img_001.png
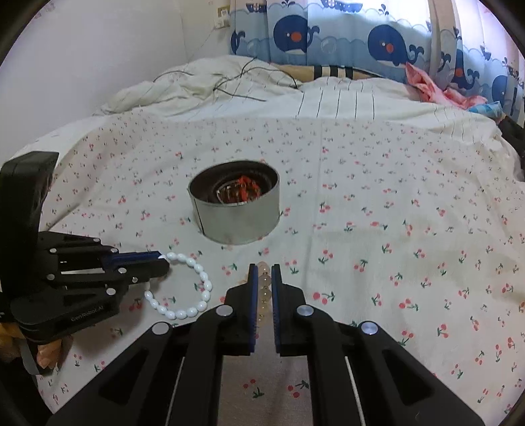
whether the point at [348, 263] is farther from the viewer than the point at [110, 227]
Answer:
Nope
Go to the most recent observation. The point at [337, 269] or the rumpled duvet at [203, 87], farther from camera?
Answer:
The rumpled duvet at [203, 87]
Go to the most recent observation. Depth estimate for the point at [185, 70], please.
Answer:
723 mm
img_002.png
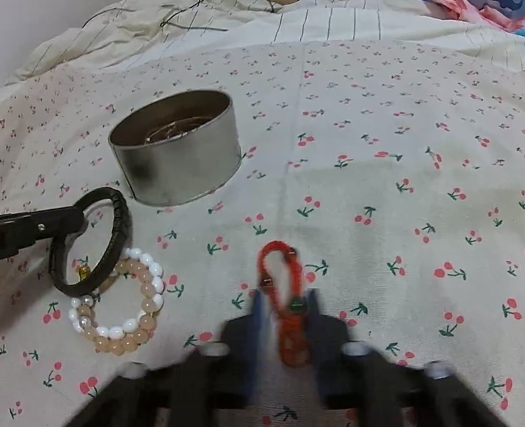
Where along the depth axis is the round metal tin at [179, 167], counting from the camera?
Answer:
166 mm
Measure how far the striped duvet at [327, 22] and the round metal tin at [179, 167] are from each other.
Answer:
537 mm
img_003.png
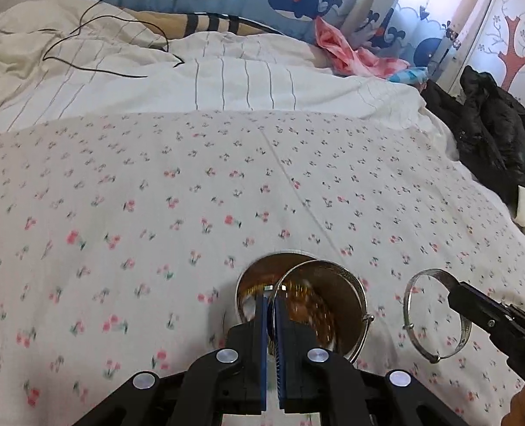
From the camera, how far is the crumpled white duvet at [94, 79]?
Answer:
415 mm
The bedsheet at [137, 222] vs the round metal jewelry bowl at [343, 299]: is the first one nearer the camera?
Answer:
Nope
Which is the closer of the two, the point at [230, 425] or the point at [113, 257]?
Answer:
The point at [230, 425]
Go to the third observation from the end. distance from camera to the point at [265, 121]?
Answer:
464 mm
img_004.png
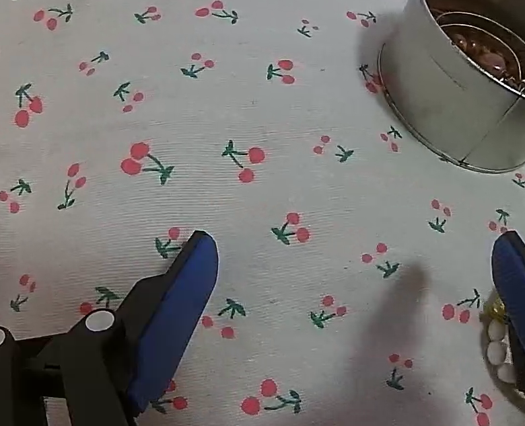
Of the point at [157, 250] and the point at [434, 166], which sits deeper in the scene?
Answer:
The point at [434, 166]
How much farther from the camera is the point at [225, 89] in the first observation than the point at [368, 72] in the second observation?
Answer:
427 mm
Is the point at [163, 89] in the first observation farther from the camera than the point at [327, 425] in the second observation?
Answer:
Yep
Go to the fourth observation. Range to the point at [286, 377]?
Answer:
127 mm
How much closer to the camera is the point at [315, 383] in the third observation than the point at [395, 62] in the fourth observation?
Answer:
103 mm
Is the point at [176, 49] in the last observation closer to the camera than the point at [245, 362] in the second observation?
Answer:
Nope
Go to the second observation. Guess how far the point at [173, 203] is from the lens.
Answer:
181 mm
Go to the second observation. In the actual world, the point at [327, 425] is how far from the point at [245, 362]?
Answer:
44 mm
